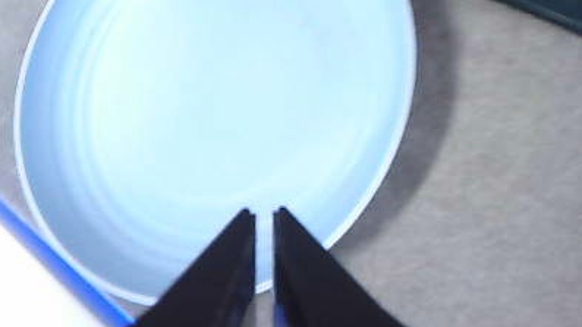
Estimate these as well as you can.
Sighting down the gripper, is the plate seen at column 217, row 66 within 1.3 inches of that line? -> no
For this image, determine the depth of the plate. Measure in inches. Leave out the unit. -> 12.6
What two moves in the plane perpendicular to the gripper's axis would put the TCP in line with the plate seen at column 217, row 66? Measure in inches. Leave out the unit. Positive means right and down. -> -0.8, 1.7
